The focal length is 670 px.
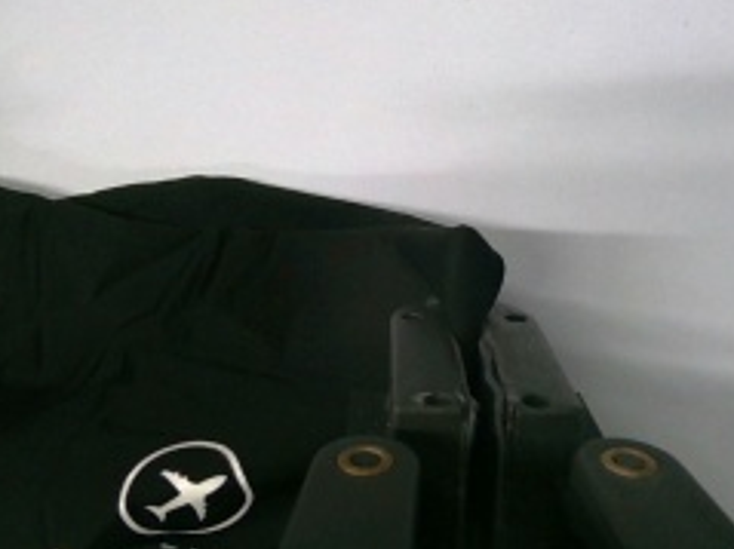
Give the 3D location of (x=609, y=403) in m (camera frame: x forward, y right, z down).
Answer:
(0.107, 0.040, 0.021)

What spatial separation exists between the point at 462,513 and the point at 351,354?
5.9 cm

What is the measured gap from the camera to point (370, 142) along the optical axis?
0.155 m

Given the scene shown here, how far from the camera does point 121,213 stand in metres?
0.197

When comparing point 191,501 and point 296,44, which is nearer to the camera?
point 191,501

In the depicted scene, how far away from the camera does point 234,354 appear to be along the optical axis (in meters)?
0.159

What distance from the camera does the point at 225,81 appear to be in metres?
0.192

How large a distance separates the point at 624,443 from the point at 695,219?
0.056 m

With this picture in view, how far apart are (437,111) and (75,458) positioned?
123mm

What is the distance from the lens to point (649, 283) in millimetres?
109

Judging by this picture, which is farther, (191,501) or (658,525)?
(191,501)

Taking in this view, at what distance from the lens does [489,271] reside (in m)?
0.114

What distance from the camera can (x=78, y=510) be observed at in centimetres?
15.8

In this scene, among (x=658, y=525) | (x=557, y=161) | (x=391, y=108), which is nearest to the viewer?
(x=658, y=525)

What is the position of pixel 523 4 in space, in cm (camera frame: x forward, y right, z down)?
(14.6, 3.4, -5.9)

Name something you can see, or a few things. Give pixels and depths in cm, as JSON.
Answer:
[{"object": "small white plane logo", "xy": [185, 492], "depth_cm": 13.7}]

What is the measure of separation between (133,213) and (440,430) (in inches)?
5.71

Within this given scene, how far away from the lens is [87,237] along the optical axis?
201 millimetres
